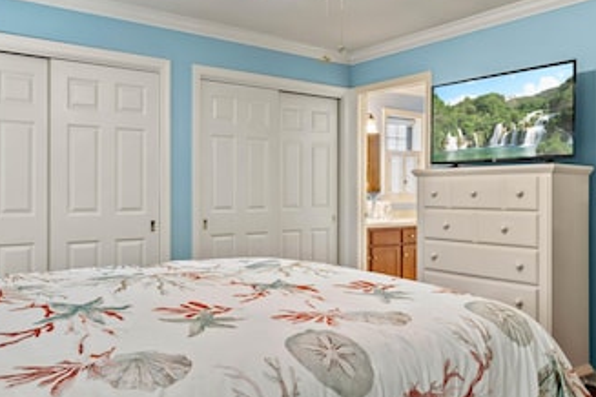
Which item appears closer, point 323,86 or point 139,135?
point 139,135

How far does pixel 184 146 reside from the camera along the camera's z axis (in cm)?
396

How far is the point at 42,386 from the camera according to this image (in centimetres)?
89

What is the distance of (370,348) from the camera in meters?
1.25

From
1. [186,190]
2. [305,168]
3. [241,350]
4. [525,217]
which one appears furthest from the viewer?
[305,168]

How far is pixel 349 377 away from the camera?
1152mm

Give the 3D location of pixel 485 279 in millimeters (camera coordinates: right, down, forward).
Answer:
(1150, 499, 3439)

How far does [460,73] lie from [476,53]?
7.1 inches

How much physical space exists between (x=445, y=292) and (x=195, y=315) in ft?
2.80

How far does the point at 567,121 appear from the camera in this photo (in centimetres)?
337

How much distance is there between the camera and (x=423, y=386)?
126 cm

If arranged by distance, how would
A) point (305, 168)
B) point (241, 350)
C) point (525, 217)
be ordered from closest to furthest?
point (241, 350) → point (525, 217) → point (305, 168)

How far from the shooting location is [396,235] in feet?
18.2

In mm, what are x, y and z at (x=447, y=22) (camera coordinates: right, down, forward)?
(1106, -1316, 4097)

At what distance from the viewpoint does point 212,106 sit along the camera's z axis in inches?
163

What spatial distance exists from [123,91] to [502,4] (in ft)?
8.73

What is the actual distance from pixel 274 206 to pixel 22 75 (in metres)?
2.11

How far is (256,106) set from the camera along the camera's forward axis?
439cm

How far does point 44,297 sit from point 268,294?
68cm

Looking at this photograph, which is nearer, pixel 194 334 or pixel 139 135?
pixel 194 334

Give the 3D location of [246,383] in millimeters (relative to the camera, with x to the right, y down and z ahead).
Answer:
(-98, 345, 1018)

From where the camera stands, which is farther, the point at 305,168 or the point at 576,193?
the point at 305,168

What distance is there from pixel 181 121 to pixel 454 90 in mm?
1997
